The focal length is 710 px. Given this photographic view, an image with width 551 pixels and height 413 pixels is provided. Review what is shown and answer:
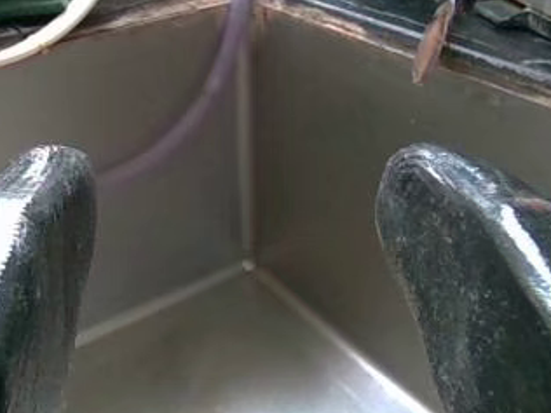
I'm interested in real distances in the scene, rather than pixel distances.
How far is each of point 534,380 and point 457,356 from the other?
0.016 metres

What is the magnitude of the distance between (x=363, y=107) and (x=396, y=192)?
304mm

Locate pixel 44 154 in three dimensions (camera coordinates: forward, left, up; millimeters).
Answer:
(91, 31, 7)

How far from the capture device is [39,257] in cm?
6.9

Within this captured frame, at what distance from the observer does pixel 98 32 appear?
0.397m

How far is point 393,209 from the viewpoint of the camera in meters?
0.102

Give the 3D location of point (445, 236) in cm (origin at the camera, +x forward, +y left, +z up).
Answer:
(8.5, -2.0, -0.3)

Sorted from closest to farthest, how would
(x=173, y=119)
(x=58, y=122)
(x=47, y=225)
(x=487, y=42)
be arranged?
(x=47, y=225)
(x=487, y=42)
(x=58, y=122)
(x=173, y=119)

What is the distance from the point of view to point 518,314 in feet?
0.229

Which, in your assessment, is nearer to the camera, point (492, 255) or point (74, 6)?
point (492, 255)

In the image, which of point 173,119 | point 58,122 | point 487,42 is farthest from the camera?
point 173,119

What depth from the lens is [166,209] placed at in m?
0.488

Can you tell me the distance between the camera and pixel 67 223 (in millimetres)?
83

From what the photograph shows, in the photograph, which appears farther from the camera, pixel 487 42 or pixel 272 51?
pixel 272 51

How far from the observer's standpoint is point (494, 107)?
0.333 metres

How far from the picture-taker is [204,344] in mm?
489

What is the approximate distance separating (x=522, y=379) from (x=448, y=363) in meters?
0.017

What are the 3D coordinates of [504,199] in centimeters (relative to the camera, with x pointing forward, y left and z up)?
(7.9, -2.4, 0.1)

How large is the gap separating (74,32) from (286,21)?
130 millimetres

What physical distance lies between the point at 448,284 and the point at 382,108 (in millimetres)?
311

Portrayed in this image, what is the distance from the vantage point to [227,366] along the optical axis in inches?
18.70

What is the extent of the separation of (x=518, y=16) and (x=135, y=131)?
0.235 m

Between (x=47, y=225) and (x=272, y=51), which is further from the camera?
(x=272, y=51)
